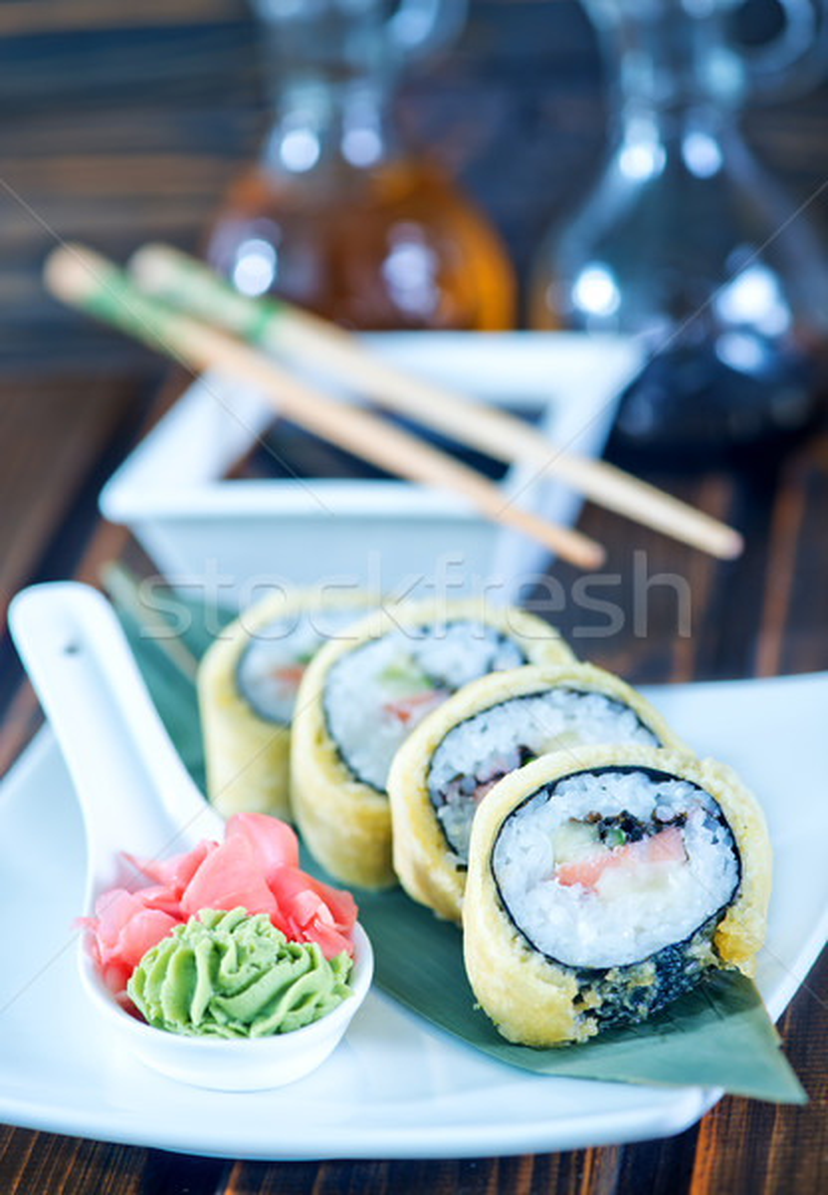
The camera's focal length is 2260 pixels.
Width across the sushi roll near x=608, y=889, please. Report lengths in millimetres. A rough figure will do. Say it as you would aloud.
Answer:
Fifty-four millimetres.
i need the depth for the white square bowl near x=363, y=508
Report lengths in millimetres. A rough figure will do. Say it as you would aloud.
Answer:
Four hundred seventy-four millimetres.
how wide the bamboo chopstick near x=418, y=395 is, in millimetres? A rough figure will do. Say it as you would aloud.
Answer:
Eight millimetres.
